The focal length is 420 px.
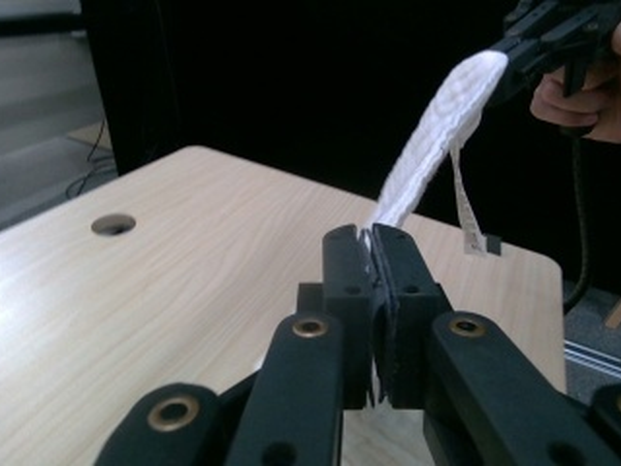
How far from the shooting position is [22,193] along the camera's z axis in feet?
5.605

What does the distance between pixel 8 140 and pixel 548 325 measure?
1650 mm

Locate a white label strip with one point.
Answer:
(466, 208)

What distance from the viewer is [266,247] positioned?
50.7 cm

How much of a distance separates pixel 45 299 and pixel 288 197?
1.057 ft

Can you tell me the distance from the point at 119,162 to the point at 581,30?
1.498 m

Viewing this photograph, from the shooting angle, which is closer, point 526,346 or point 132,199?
point 526,346

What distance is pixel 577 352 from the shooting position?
1.298 meters

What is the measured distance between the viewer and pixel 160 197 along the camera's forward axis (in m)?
0.575

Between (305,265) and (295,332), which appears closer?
(295,332)

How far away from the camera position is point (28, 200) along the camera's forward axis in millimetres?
1692

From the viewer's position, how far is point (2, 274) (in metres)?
0.426

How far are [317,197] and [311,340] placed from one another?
0.555 m

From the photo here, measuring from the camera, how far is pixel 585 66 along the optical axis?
246mm

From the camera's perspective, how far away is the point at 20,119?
1.432 meters

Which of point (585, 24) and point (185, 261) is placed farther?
point (185, 261)

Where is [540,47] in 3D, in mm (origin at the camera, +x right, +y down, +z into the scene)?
(133, -108, 239)

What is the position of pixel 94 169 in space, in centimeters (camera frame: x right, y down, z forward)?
(-96.7, -28.2, 190.9)
